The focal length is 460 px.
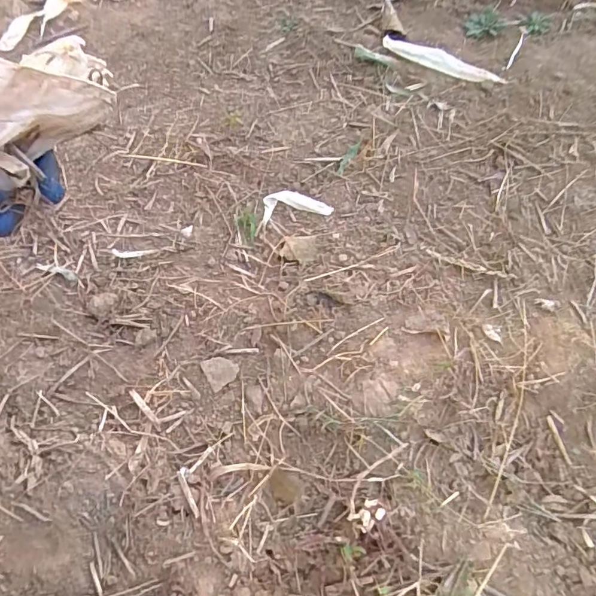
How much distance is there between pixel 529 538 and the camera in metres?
0.438

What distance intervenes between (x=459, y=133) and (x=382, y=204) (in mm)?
181

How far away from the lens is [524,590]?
41.0cm

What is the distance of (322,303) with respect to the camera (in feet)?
1.735

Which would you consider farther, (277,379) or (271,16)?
(271,16)

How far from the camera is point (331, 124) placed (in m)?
0.692

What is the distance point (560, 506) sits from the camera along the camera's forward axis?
454 mm

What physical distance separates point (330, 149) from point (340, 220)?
4.92 inches

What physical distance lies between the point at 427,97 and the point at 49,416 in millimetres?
678

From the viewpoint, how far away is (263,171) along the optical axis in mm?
652

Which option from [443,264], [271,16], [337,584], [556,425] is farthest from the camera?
[271,16]

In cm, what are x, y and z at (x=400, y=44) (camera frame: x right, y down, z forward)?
(16.6, -41.1, 75.2)

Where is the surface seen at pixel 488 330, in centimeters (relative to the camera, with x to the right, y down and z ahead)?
(21.4, 3.6, 52.1)

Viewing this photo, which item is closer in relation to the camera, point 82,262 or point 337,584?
point 337,584

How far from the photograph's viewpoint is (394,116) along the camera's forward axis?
693 mm

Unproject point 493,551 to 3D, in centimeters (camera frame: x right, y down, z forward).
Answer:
(18.2, 23.5, 42.9)

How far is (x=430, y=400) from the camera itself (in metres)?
0.482

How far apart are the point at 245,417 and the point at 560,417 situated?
32.8 cm

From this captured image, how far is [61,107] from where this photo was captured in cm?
24.7

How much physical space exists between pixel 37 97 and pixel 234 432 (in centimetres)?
35.0

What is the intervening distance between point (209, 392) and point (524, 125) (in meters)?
0.592

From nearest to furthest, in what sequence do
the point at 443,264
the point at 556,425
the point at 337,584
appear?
the point at 337,584, the point at 556,425, the point at 443,264

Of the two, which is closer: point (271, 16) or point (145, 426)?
point (145, 426)
